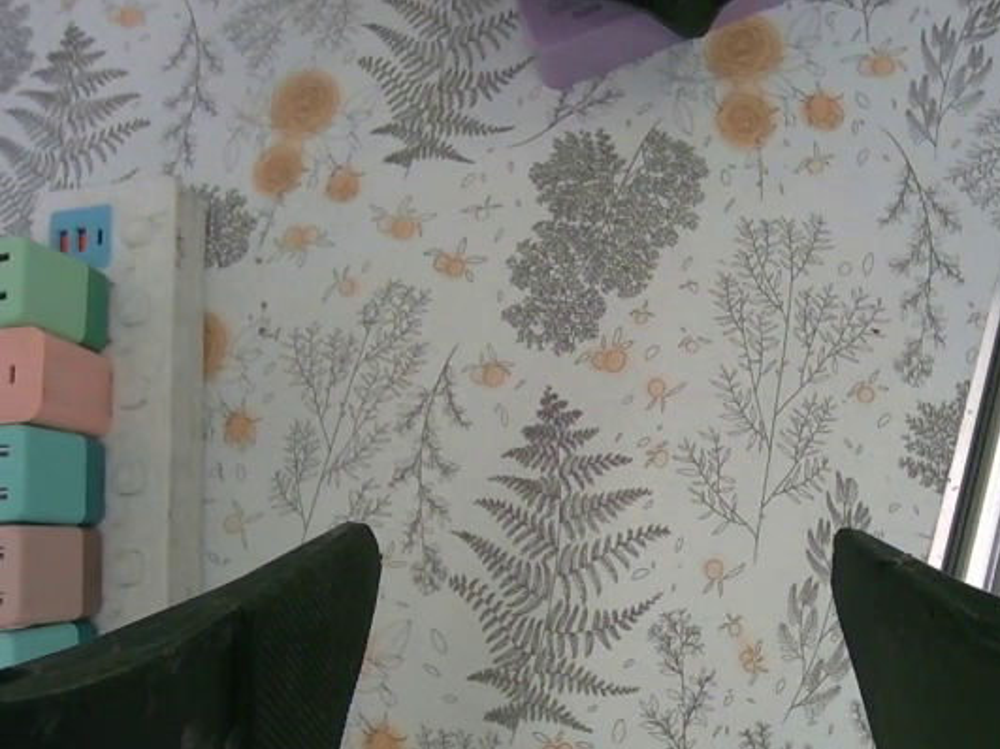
Operator: Compared with panning left, does panning the camera right carry more or less chance of the long white power strip blocking the middle of the view?
Robot: less
Operator: Reading the photo left to right like a line of English text, do you come to the long white power strip after or before the photo's centre?
Robot: before
